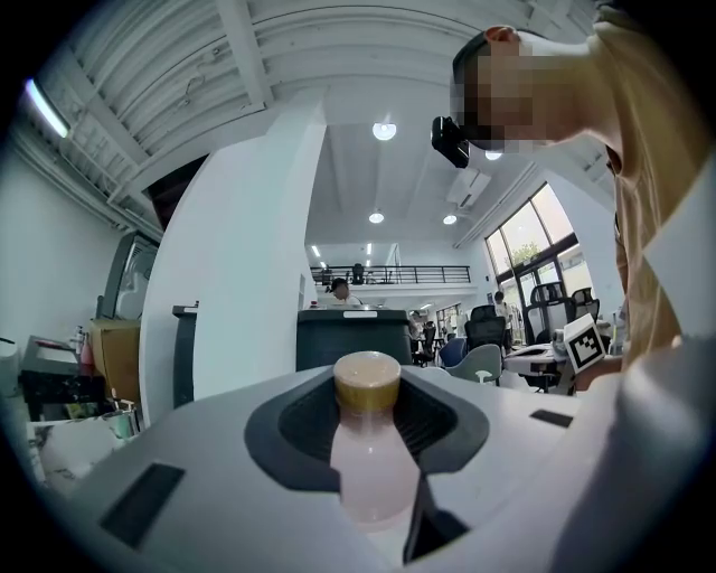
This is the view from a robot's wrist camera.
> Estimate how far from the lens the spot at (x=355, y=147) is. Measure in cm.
353.5 centimeters
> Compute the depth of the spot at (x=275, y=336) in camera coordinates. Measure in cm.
43.2 centimeters
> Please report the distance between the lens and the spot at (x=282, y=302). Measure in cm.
48.0 centimeters
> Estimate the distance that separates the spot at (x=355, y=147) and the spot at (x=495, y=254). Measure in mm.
5676 millimeters
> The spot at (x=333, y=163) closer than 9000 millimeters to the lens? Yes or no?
yes
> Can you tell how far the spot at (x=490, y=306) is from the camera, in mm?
1634 millimeters
